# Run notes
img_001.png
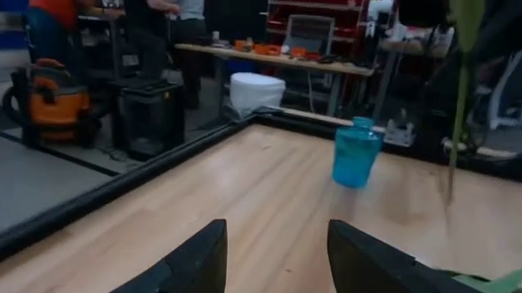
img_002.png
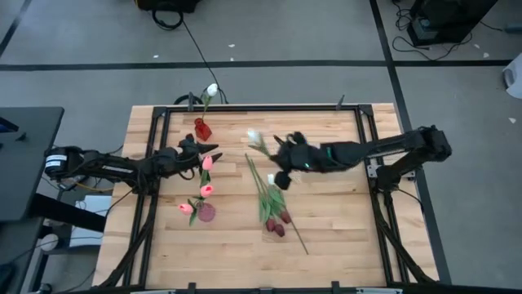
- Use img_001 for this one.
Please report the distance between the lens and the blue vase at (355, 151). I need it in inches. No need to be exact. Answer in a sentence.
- That's 18 inches.
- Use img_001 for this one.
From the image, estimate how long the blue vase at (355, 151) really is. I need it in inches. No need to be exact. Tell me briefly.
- Approximately 4 inches.
